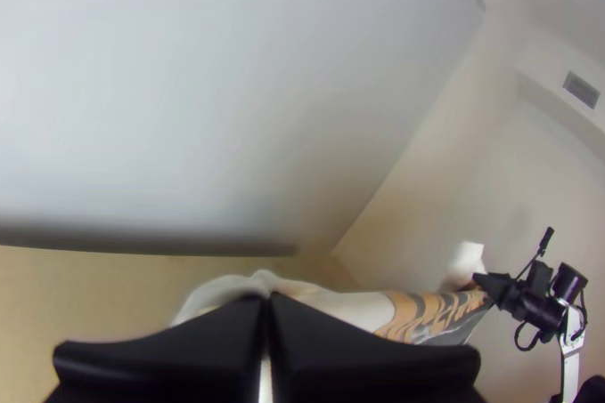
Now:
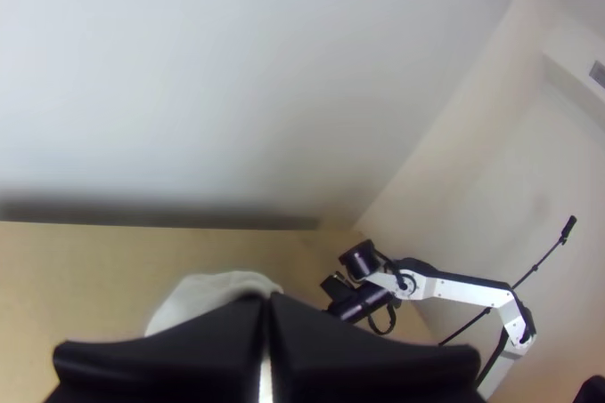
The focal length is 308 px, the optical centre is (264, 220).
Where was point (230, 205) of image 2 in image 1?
[211, 231]
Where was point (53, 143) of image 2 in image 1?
[41, 172]
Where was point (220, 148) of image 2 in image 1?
[198, 175]
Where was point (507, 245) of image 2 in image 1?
[491, 256]
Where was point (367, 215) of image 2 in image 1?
[347, 236]
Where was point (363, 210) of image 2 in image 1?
[344, 231]
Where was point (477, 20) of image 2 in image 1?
[447, 36]
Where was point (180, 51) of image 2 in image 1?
[157, 83]
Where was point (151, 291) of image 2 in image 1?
[133, 311]
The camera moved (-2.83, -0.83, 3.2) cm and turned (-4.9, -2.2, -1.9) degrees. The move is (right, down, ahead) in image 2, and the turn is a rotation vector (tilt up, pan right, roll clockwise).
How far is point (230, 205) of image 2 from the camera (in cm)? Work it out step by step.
In image 1: (211, 231)
Lens distortion: small
Without the rotation = (211, 231) rotated by (4.9, 2.2, 1.9) degrees = (223, 203)
Shift in x = 223 - 230 = -7 px, too small to triangulate
Estimated depth ≈ 96.3 cm
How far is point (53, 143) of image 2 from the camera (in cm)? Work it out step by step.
In image 1: (41, 172)
Lens distortion: too large to triangulate
Estimated depth ≈ 58.1 cm
